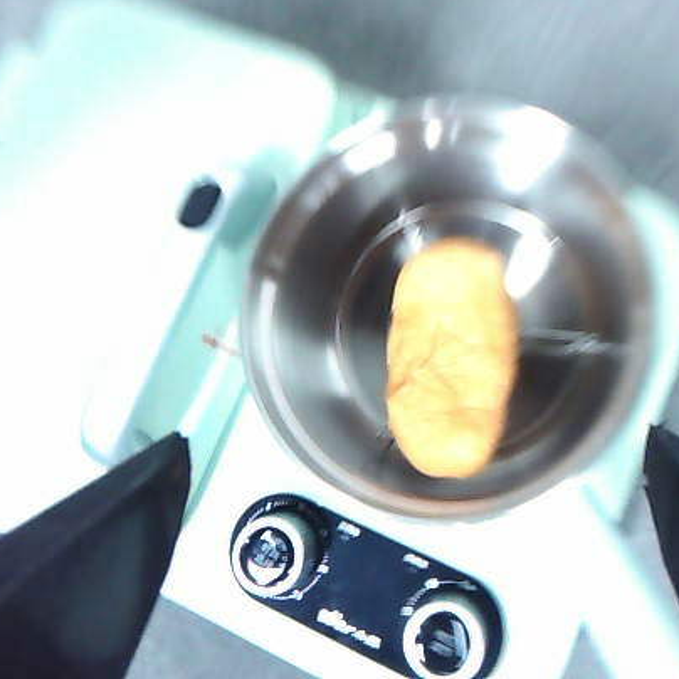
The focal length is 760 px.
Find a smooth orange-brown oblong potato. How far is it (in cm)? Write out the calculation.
Position in the image: (454, 357)
Edge pixels: (385, 357), (518, 357)
Apparent size = 518 - 385 = 133 px
Physical size: about 5.0 cm
Distance = focal length * physical size / apparent size = 760 * 5.0 / 133 = 28.6 cm
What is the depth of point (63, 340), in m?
0.352
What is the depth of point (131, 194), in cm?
35.8
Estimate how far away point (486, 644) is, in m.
0.323
